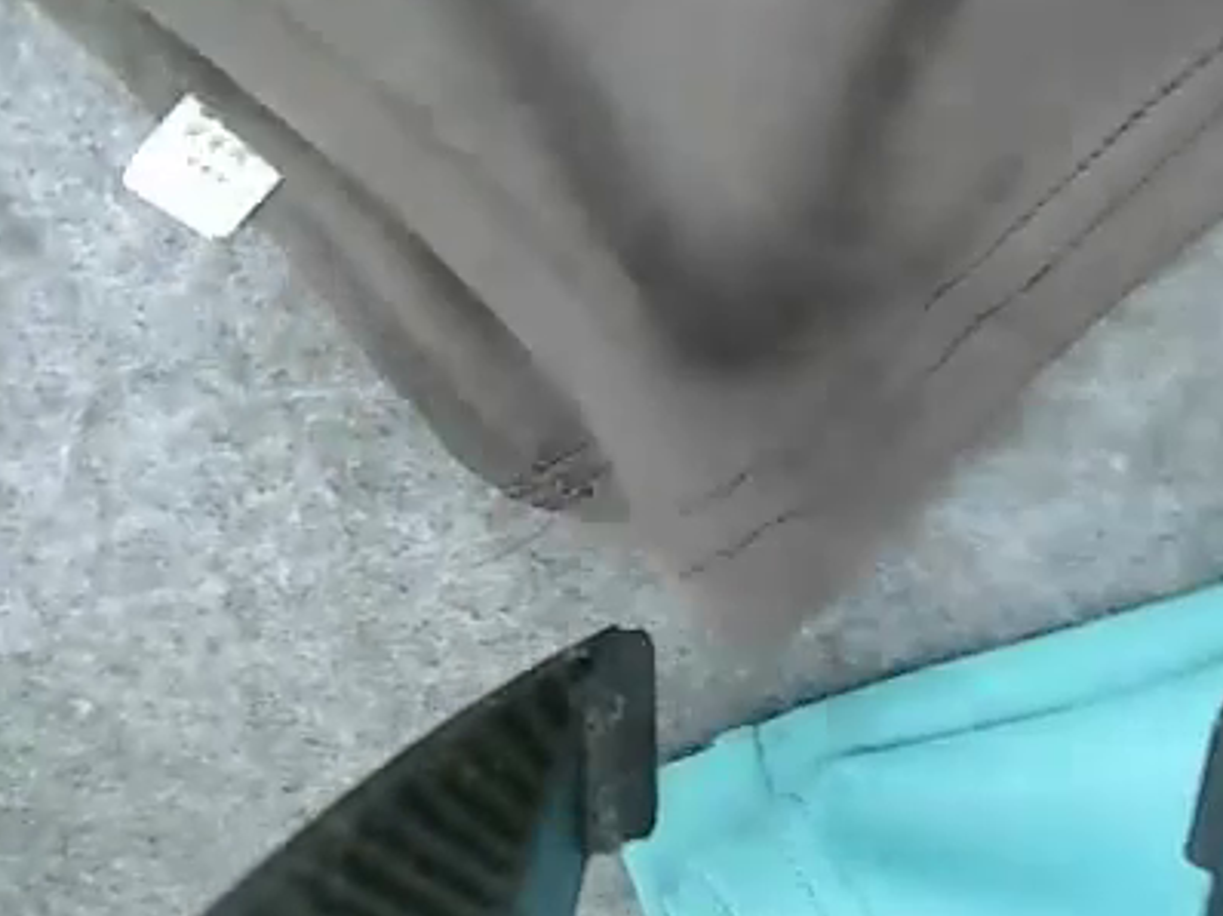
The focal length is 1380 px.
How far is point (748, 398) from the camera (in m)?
0.209
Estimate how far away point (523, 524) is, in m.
0.219
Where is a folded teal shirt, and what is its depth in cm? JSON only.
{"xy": [1129, 822], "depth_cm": 21.4}
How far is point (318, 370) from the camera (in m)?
0.208
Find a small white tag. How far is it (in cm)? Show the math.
Position in the image: (201, 170)
Edges: (165, 214), (234, 136)
Span in the image = sqrt((234 - 165)**2 + (214 - 136)**2) = 104 px
Physical span ~ 1.6 cm
Depth = focal length * physical span / span in the image = 1380 * 1.6 / 104 = 21.2 cm
